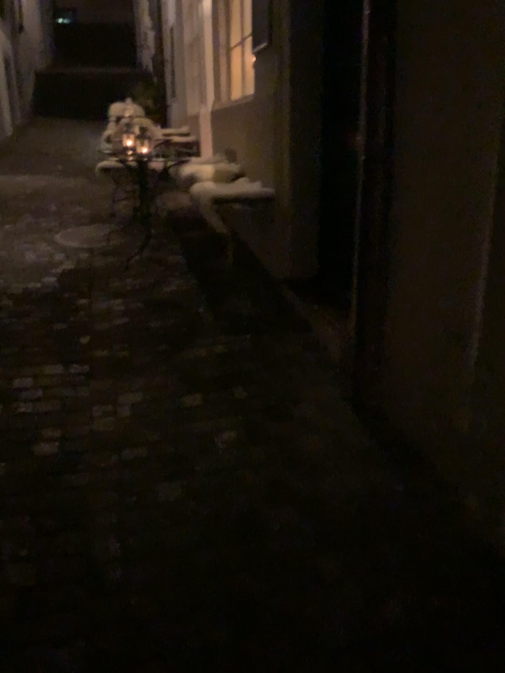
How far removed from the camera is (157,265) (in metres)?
4.10

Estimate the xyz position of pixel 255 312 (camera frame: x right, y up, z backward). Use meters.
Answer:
(0.02, 0.09, -3.21)

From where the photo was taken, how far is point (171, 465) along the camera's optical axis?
6.66 feet

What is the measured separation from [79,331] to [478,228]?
2226 millimetres

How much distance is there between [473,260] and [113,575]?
4.38 feet

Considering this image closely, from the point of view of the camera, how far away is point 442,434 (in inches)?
72.8

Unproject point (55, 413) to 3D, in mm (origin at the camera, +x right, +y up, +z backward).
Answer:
(-811, -346, -2344)

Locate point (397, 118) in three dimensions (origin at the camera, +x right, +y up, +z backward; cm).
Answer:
(49, 71, -191)

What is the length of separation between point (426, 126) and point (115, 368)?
173cm

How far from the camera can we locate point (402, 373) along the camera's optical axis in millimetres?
2062

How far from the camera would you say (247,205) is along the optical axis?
3.93 m

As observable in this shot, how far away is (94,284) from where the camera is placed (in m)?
3.80

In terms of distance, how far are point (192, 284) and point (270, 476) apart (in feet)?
6.49

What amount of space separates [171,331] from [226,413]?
884mm

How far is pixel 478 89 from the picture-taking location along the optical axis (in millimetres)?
1476

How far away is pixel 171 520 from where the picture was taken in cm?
178

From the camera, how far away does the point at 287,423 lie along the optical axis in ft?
7.34
